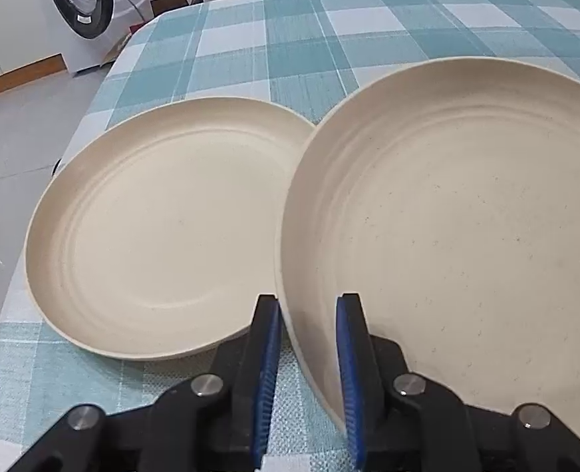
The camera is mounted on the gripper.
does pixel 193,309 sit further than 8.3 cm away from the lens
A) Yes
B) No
A
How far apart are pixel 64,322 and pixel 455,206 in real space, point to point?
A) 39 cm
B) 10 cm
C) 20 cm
C
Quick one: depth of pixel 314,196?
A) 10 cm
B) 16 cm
B
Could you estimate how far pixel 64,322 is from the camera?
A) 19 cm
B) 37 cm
A
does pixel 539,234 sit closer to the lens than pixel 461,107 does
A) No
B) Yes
B
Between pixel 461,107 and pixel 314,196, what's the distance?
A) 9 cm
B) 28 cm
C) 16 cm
A
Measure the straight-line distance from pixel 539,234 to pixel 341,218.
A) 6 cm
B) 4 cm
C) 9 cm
C
